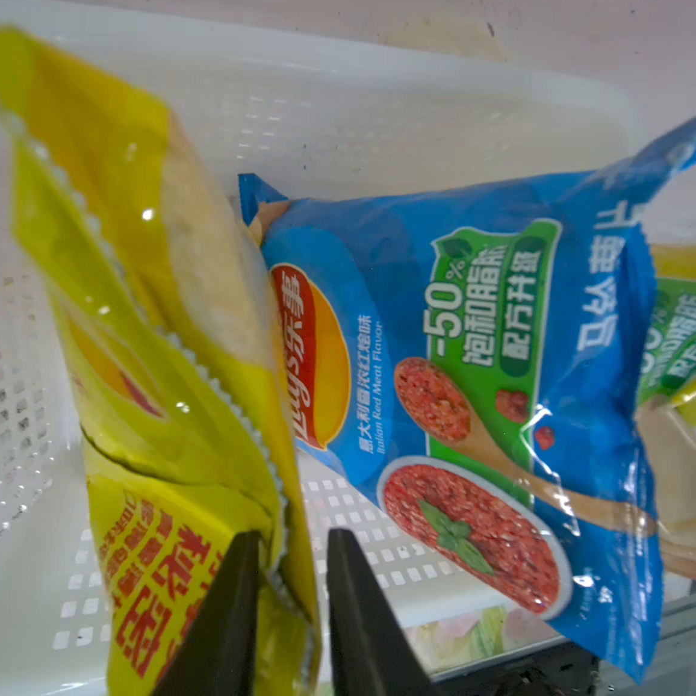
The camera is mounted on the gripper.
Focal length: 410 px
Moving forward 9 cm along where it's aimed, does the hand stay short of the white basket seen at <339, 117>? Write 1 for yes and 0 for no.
1
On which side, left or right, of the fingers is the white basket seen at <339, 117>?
Right
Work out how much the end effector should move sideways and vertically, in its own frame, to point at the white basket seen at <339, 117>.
Right 2.0 cm, up 8.4 cm
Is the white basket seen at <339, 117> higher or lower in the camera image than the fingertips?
Higher
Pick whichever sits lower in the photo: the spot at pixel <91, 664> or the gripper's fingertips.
The spot at pixel <91, 664>
